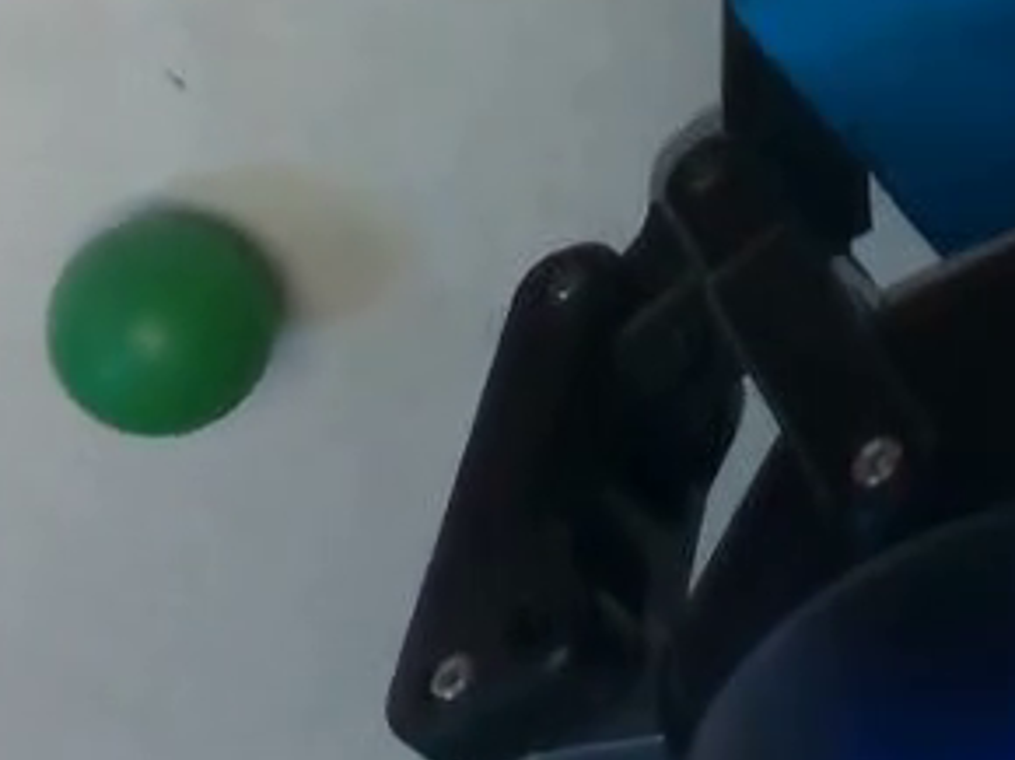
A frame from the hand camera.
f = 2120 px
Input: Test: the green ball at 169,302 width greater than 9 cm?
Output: no
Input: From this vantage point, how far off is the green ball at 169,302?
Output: 402 mm
